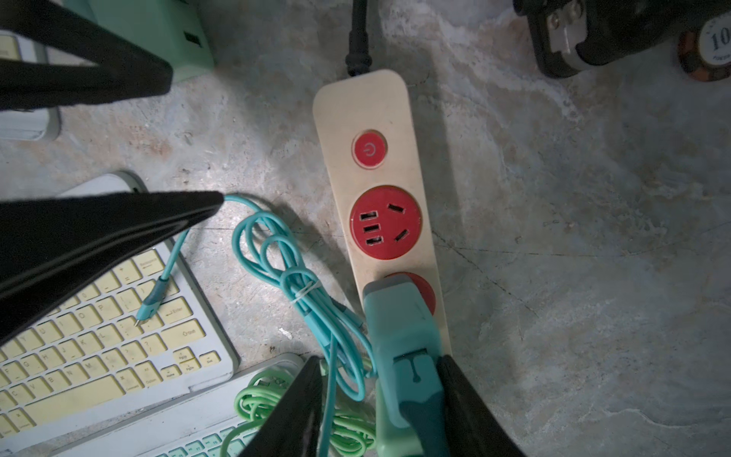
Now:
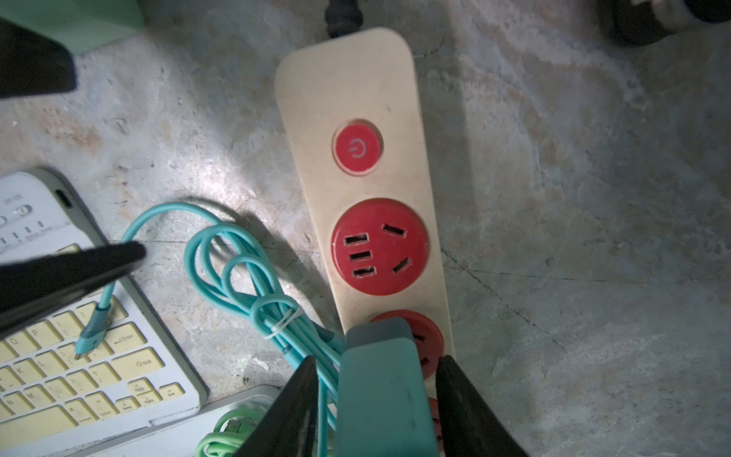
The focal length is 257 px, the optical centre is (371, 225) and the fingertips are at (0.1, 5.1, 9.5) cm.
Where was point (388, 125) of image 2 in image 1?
[391, 133]
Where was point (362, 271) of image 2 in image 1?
[372, 240]
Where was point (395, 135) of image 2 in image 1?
[396, 139]
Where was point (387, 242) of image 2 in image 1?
[391, 217]
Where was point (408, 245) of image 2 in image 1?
[406, 219]
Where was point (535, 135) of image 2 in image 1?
[499, 141]
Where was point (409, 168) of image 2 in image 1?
[406, 163]
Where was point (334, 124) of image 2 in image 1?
[353, 133]
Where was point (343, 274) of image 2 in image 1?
[359, 243]
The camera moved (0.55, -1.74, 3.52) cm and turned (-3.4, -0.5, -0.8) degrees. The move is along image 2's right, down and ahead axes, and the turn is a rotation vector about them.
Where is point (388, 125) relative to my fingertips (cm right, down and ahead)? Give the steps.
In image 1: (391, 133)
Lens distortion: small
Without the rotation = (391, 133) rotated by (3.4, 0.5, 0.8) degrees = (395, 116)
Shift in y = 116 - 125 = -9 px, too small to triangulate
Depth ~ 8.6 cm
Right of the camera ~ 0.6 cm
Down from the camera ~ -3.1 cm
Offset = (right, down, depth) - fingertips = (0.6, -3.1, 8.6) - (0.1, 5.1, 9.5) = (0.5, -8.2, -0.9) cm
If I closed now, would that point be between the fingertips? no
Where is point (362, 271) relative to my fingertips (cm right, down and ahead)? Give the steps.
In image 1: (372, 240)
Lens distortion: small
Without the rotation = (372, 240) rotated by (3.4, 0.5, 0.8) degrees = (374, 225)
Shift in y = 225 - 271 = -46 px
Pixels from centre = 225 - 225 = 0 px
Depth = (focal length * move down - pixels from centre * move ahead) / shift = (257 * (-1.74) - 0 * 3.52) / (-46) = (-447.18 - 0) / (-46) = -447.18 / (-46) = 9.7 cm
Right of the camera ~ -0.4 cm
Down from the camera ~ 1.6 cm
Offset = (right, down, depth) - fingertips = (-0.4, 1.6, 9.7) - (0.1, 5.1, 9.5) = (-0.5, -3.5, 0.2) cm
If I closed now, would that point be between the fingertips? no
